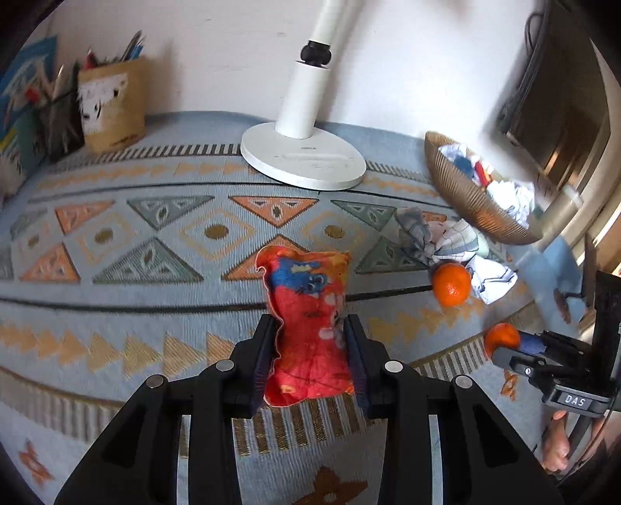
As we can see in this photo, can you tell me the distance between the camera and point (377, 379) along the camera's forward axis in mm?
72

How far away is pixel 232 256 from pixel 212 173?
0.110 meters

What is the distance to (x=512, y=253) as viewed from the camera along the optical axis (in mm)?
311

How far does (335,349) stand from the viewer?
100 millimetres

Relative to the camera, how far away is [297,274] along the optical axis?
11.5cm

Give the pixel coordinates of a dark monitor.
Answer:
(543, 113)

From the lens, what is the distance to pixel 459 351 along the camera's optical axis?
0.159m

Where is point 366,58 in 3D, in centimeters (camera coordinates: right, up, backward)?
(8.9, 30.6, -25.9)

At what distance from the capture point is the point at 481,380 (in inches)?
5.69

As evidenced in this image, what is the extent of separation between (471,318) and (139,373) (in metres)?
0.265

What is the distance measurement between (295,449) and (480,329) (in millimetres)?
195

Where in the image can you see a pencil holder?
(111,105)

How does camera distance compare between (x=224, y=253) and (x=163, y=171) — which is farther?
(x=163, y=171)

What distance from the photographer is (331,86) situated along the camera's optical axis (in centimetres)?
29.4

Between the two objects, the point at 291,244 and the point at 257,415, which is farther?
the point at 291,244

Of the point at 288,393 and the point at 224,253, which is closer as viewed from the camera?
the point at 288,393

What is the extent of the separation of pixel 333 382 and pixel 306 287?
0.150 ft

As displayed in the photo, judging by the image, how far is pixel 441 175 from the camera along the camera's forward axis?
28.4 centimetres

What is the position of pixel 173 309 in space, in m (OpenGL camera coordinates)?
(-0.081, -0.030, -0.126)
